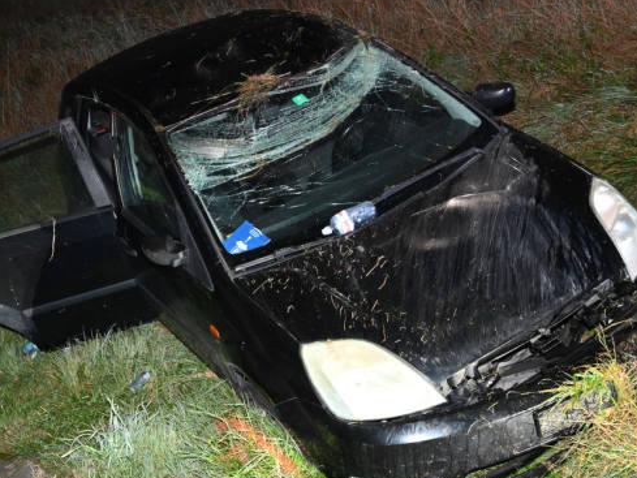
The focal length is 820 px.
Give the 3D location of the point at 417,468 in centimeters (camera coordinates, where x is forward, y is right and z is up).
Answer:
(273, 32, -75)

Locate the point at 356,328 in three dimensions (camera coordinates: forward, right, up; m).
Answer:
(2.93, 0.13, -0.32)

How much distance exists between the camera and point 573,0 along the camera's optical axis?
22.2 feet

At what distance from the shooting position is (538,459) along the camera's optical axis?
9.54ft

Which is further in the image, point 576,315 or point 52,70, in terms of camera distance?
point 52,70

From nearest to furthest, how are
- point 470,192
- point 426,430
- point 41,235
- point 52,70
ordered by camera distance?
point 426,430
point 470,192
point 41,235
point 52,70

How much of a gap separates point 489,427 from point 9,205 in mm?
3986

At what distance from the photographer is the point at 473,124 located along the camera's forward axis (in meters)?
3.93

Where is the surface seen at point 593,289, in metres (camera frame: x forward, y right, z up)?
(3.06, 1.01, -0.19)

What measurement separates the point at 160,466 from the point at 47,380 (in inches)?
49.5

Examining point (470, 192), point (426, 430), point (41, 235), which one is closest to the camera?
point (426, 430)

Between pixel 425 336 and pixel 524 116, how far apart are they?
339 cm

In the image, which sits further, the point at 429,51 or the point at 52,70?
the point at 52,70

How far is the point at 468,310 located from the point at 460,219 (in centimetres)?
54

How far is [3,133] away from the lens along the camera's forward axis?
9145mm

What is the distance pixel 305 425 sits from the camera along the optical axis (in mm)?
2942

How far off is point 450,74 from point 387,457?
4619 mm

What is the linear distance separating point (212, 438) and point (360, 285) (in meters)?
1.04

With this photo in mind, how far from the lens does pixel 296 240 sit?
336 cm

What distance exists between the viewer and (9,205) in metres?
5.54

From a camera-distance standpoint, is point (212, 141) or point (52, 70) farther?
point (52, 70)

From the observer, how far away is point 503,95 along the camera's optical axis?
420 centimetres

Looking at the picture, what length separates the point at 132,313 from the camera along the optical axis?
4352 mm
